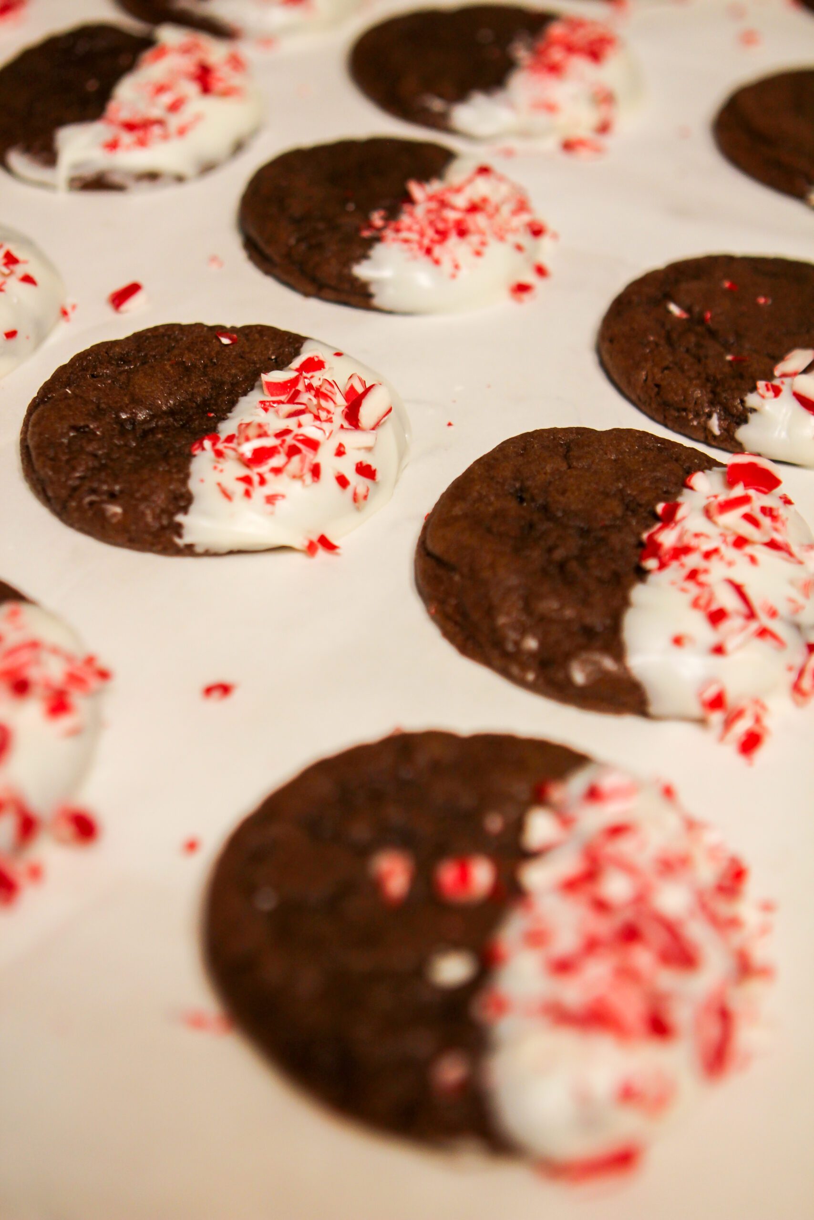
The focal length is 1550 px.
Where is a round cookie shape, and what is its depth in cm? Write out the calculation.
Location: (482, 947)
Opposite edges: (214, 883), (746, 1005)
Size in pixels = √((746 − 214)² + (1005 − 883)²) = 546 px
Actual size ≈ 6.3 cm
Distance from the camera = focal length × actual size / size in pixels = 1550 × 6.3 / 546 = 17.9 cm
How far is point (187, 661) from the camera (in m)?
0.21
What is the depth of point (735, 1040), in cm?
18.2
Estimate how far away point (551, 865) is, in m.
0.18
